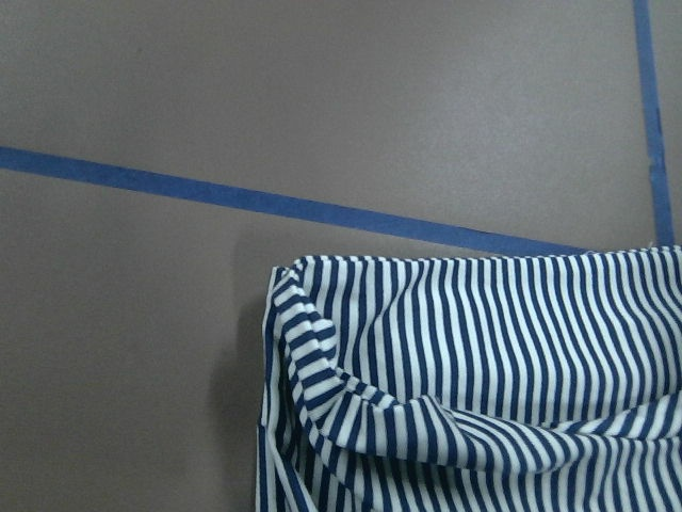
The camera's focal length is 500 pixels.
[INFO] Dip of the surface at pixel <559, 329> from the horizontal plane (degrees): 10 deg
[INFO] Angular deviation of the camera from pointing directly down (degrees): 19 deg
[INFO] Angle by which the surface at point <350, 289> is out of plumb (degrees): 75 deg
